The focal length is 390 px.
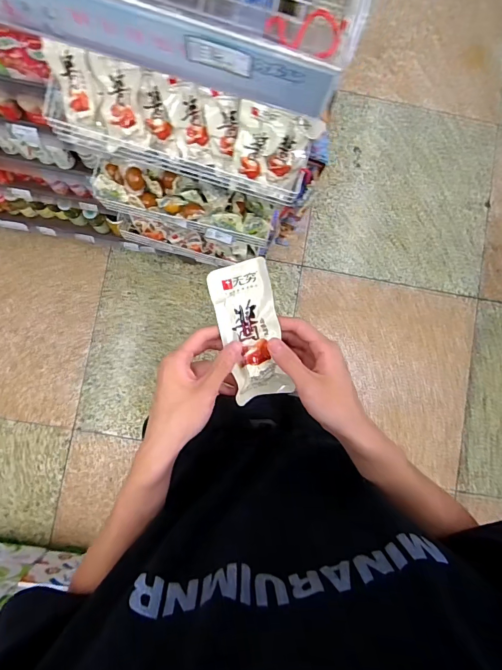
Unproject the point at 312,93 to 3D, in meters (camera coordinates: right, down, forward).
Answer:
(0.060, -0.236, 0.377)

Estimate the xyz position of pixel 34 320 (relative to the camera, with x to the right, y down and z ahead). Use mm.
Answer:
(-868, -57, 1551)

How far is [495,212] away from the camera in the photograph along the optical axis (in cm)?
175.4

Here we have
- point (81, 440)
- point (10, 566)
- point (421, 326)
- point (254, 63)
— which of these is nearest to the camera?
point (254, 63)

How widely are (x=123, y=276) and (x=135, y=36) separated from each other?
130.2 centimetres

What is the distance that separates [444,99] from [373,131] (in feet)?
1.179

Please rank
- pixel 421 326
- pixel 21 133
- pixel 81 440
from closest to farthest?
pixel 21 133 < pixel 81 440 < pixel 421 326

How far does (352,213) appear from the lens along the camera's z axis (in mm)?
1718

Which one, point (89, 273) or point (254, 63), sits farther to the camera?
point (89, 273)

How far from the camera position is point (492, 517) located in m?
1.645

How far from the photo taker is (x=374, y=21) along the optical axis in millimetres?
1721

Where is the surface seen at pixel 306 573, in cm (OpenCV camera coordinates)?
(4.7, 20.1, 32.7)

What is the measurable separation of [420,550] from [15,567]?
138.8 cm

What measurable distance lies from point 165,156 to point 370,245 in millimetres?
1260

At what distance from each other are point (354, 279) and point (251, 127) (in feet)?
3.926

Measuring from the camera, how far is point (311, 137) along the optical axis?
1.884 feet

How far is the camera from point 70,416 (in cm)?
153.4

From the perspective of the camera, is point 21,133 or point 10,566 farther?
point 10,566

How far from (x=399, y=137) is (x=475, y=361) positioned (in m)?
1.056

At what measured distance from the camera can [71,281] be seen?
1.578 meters

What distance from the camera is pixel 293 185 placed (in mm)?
651

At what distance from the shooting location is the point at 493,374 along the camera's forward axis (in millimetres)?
1709

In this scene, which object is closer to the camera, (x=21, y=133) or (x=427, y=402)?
(x=21, y=133)
